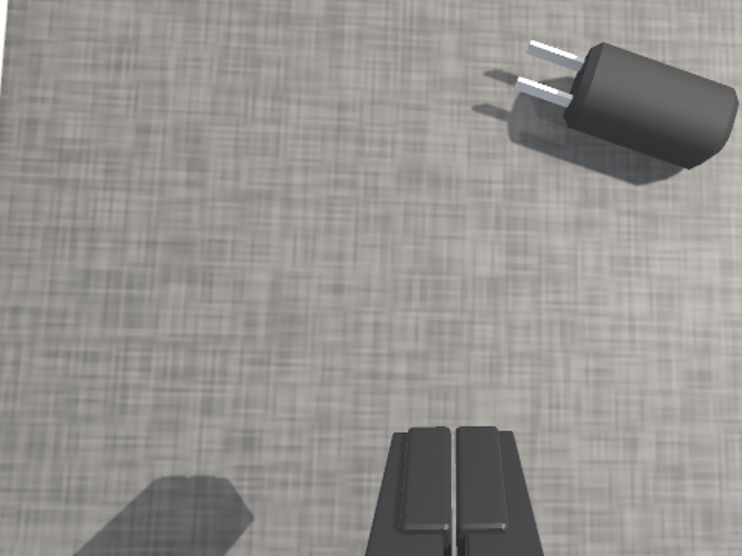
Need the left-right offset of the plug at (640, 104) wrt the fingertips. Report lengths in centimetres.
Probably 5.6 cm to the right.
Would the tool's pointing direction hit within 3 cm of the spot at pixel (547, 50)? Write 1 for yes and 0 for no.
0
depth of the plug at (640, 104)
Report lengths in centimetres.
Roughly 18.9 cm from the viewpoint.
Which way, and how far, should the hand shift sideways to be centered on the spot at pixel (470, 403)? Report lengths in centimetres.
That's 0.6 cm to the right.
Camera distance of the spot at pixel (470, 403)? Report lengths in centimetres.
About 20.1 cm.
